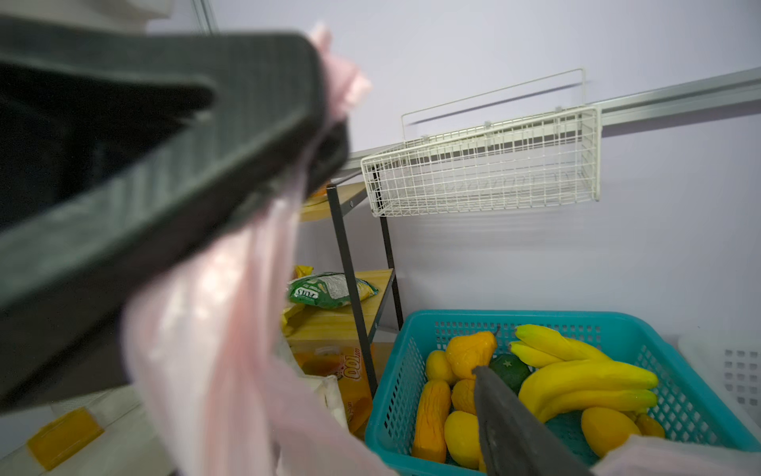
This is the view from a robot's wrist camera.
If you cut the photo in half but wanted to keep the part of the bag at (241, 420), which half would you keep, right or left?
Answer: left
Which half of the photo could be discarded by mistake without losing the part of the bag at (241, 420), left or right?
Answer: right
